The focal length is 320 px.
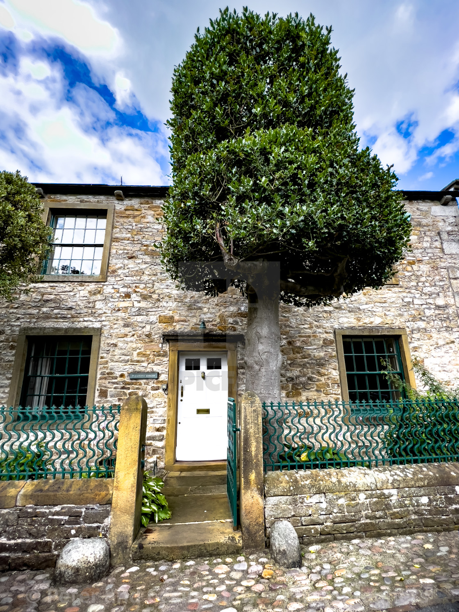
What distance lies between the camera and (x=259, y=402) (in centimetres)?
369

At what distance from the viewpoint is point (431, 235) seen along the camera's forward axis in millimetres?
7863

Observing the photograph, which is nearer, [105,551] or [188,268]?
[105,551]

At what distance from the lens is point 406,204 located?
26.0 feet

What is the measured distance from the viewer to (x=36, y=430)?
11.6 feet

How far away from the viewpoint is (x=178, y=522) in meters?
3.73

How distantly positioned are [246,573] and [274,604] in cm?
47

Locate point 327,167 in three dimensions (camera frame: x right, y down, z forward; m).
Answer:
(1.26, -1.78, 4.13)

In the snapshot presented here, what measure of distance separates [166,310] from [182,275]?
5.84 ft

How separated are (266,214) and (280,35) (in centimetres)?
284

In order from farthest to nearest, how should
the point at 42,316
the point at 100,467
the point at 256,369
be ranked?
the point at 42,316 → the point at 256,369 → the point at 100,467

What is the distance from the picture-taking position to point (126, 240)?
729cm

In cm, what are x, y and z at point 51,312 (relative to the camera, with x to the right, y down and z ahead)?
(-375, 13, 674)

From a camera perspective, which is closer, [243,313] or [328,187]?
[328,187]

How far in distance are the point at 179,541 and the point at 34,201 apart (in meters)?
5.83

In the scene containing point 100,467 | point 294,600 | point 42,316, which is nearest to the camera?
point 294,600

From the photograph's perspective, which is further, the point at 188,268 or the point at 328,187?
the point at 188,268

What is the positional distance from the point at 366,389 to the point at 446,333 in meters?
2.29

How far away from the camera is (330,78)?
4668 millimetres

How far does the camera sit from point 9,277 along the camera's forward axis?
550 centimetres

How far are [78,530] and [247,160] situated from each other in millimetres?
4697

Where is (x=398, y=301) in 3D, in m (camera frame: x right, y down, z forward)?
(3.89, -0.10, 7.39)

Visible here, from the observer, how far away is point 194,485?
5211mm
